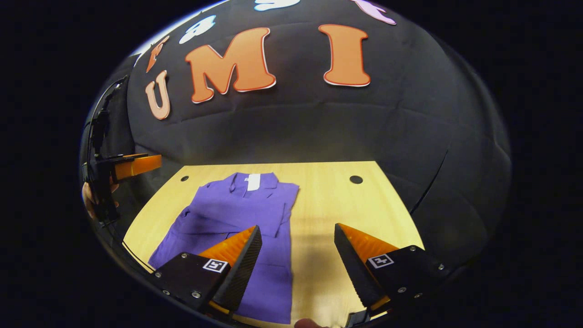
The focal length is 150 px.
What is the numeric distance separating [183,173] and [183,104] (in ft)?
1.518

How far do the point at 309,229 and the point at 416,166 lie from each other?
627 mm

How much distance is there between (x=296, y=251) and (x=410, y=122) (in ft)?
2.123

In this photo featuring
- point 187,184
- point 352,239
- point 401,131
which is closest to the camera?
point 352,239

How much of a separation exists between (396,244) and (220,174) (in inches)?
29.90

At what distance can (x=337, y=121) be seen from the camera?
0.488m

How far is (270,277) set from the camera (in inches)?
8.82

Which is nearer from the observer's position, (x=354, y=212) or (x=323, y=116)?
(x=354, y=212)

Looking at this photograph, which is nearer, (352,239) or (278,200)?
(352,239)

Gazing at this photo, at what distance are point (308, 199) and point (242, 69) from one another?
529 millimetres

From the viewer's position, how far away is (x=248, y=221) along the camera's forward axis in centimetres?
36.8

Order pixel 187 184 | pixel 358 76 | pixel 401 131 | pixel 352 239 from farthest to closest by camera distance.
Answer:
pixel 187 184, pixel 401 131, pixel 358 76, pixel 352 239

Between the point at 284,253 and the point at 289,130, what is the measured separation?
45.8 centimetres

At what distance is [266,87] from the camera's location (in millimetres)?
400

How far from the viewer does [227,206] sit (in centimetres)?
42.1

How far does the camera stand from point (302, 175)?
58.7 centimetres

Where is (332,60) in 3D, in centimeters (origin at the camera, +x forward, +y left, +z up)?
(31.5, -12.2, 37.0)

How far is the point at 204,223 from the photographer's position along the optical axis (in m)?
0.351

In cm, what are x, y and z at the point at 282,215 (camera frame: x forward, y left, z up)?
(39.8, 2.7, -15.2)

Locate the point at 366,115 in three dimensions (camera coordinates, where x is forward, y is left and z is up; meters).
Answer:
(0.451, -0.269, 0.216)

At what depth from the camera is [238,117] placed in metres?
0.499

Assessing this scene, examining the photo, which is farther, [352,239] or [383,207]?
[383,207]

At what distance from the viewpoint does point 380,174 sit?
538 mm
